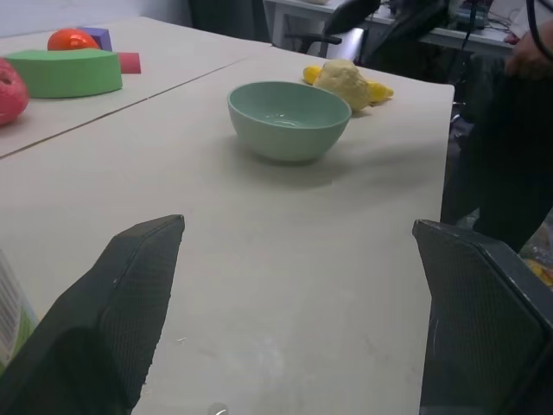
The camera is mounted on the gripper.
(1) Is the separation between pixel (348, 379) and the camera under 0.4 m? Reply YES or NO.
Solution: YES.
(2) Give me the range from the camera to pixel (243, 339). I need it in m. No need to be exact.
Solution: Around 0.20 m.
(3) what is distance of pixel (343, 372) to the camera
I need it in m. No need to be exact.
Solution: Around 0.19 m.
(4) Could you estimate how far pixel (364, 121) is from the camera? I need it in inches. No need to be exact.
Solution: Around 19 in.
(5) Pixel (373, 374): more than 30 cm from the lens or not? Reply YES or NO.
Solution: NO.
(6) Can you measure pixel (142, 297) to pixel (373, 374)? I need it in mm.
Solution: Around 165 mm.
